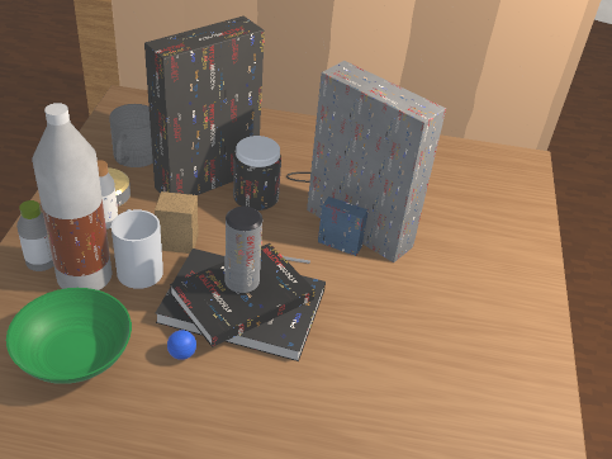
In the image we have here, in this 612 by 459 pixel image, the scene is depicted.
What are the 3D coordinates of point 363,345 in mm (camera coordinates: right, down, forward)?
(87, 176, 1145)

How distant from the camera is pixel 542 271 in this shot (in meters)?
1.303

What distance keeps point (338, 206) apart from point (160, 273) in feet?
1.031

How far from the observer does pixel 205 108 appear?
1.281m

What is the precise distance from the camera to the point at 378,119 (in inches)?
45.83

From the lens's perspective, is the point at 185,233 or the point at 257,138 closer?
the point at 185,233

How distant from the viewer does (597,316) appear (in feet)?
7.980

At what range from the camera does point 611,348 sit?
2333mm

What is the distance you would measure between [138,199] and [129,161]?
102mm

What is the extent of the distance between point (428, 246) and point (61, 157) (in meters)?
0.642

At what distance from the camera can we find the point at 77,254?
1121 millimetres

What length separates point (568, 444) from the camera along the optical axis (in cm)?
104.0

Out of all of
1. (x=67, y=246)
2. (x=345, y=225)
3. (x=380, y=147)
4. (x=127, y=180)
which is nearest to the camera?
(x=67, y=246)

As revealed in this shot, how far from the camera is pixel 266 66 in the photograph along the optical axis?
164.8 cm

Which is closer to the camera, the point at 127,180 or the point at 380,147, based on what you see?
the point at 380,147

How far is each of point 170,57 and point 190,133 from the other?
0.507ft

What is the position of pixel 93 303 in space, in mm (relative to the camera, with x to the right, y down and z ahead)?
(-321, 112, 1123)
